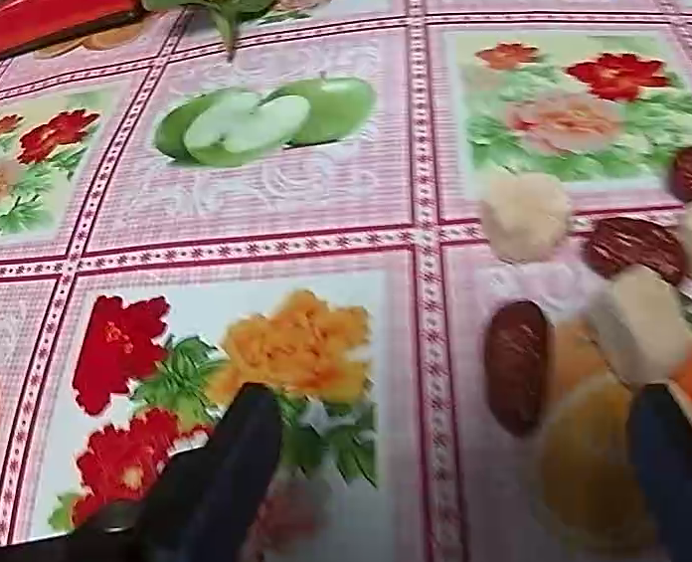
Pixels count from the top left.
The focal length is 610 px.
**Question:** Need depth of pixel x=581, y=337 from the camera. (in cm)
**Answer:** 12.9

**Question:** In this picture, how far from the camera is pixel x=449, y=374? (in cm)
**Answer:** 13.0

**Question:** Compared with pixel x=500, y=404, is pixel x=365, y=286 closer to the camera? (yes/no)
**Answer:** No.

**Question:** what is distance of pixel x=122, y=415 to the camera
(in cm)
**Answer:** 13.8

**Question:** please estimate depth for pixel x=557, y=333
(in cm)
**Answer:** 13.1

